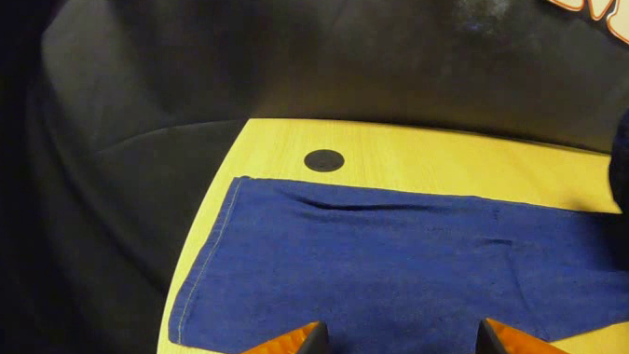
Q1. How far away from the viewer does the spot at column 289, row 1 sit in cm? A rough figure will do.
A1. approximately 35 cm

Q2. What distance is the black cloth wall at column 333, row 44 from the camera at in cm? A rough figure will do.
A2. approximately 39 cm

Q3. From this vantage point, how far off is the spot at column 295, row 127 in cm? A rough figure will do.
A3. approximately 47 cm

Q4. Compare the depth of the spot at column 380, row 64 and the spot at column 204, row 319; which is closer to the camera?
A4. the spot at column 204, row 319

